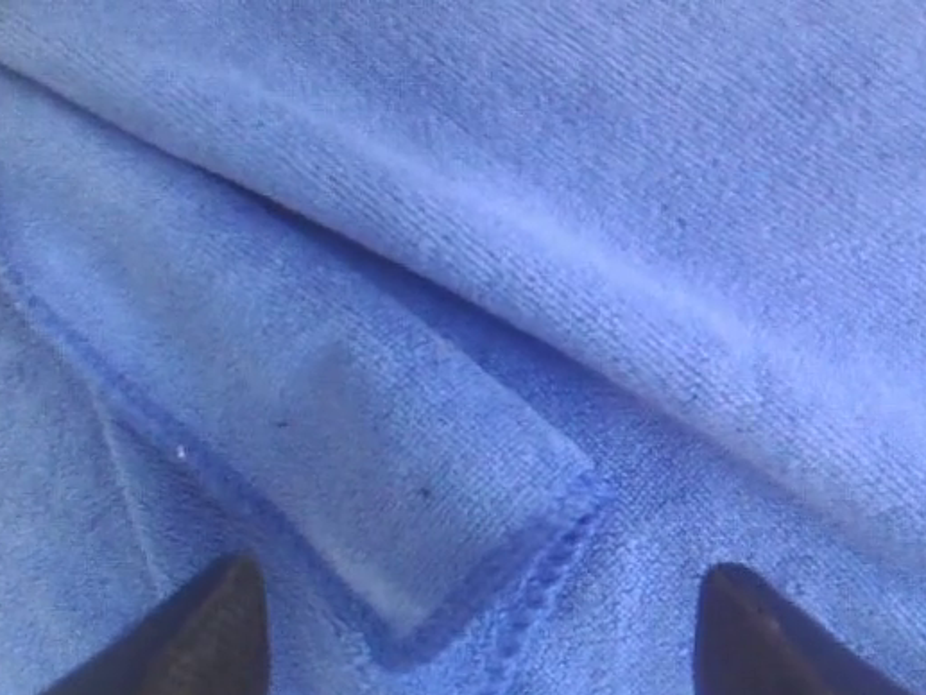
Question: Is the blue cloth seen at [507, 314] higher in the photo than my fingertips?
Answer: Yes

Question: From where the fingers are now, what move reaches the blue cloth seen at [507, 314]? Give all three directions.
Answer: Right: 0.1 inches, up: 1.4 inches, forward: 1.4 inches

